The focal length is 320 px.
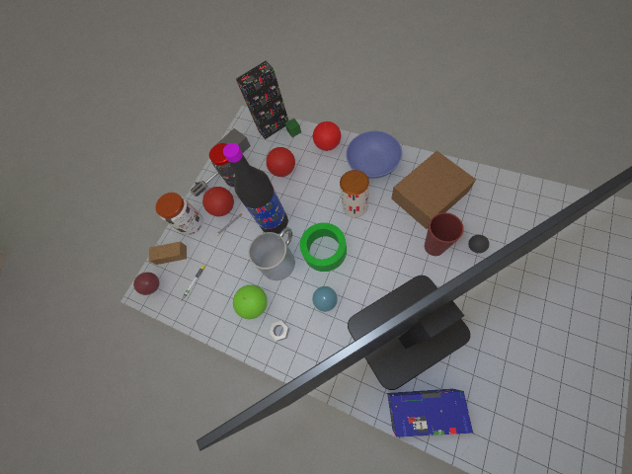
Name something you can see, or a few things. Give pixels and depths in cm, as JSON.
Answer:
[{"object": "jar", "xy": [179, 213], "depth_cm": 76.2}, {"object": "can", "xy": [355, 193], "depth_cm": 69.9}, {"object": "monitor", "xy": [423, 355], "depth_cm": 65.8}, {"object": "bowl", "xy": [374, 153], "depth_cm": 87.1}]

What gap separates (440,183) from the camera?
2.457 ft

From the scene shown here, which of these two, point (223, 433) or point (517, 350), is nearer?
point (223, 433)

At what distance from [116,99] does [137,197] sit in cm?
85.8

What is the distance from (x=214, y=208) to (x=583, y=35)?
7.641 feet

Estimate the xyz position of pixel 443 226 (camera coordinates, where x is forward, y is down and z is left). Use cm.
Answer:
(70.5, -2.3, -28.5)

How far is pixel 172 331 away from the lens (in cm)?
147.3

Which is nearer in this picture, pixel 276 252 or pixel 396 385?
pixel 396 385

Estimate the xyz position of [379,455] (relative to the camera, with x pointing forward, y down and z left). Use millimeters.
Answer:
(1186, 819, -238)

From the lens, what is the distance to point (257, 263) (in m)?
0.749

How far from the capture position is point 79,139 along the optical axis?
203.7 cm

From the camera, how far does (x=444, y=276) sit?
0.724 metres

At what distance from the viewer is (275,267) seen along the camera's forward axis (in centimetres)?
68.3

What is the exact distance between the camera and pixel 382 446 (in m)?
1.195

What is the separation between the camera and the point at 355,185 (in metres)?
0.705

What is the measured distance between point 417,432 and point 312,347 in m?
0.256

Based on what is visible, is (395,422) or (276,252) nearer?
(395,422)

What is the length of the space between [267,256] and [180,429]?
39.64 inches
